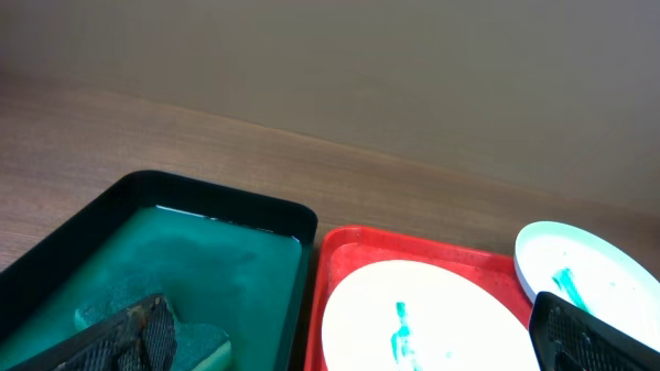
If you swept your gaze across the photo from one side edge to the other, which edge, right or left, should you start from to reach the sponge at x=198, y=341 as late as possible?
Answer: right
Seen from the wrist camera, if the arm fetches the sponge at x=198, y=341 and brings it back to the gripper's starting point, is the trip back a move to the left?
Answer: no
